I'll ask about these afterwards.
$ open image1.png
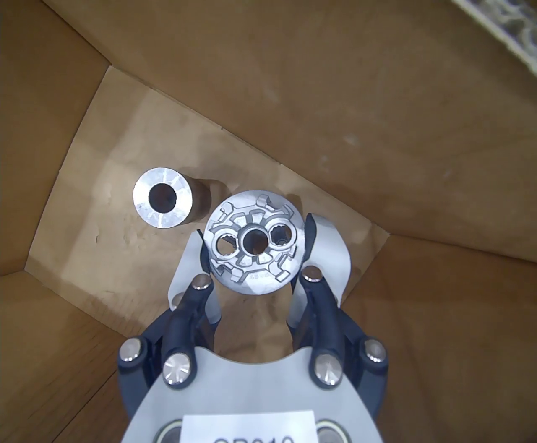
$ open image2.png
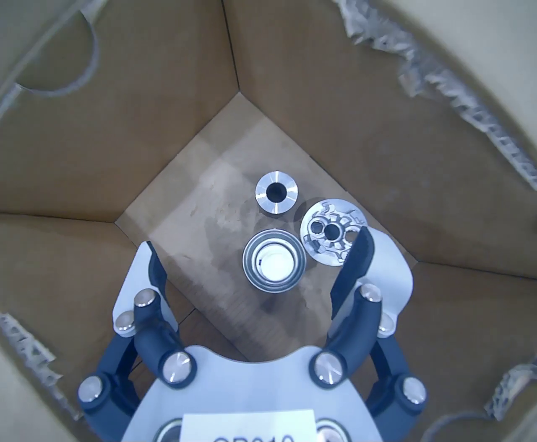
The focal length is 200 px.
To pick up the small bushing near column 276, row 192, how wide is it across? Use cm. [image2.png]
3.9cm
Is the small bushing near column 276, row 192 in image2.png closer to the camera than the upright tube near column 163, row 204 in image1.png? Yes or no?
no
